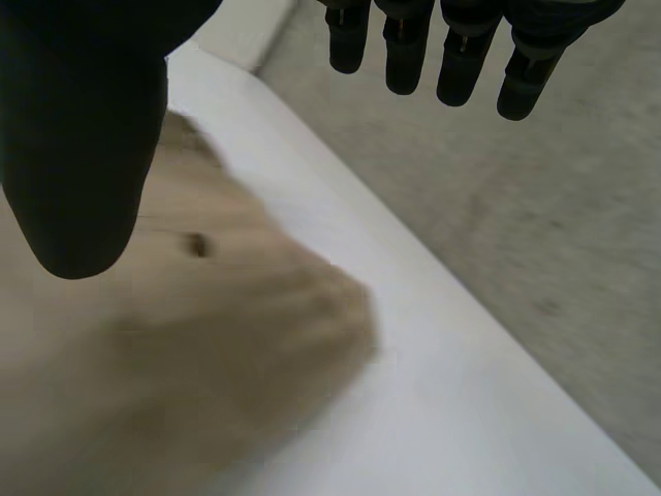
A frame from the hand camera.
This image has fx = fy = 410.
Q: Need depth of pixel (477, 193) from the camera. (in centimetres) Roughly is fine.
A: 66
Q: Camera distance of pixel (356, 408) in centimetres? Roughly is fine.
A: 28
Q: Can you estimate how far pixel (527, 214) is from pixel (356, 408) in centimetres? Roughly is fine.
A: 47
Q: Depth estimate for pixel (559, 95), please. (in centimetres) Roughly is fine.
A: 60
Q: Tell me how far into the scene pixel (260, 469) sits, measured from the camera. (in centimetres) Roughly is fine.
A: 21
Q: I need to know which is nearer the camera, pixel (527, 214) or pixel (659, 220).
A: pixel (659, 220)
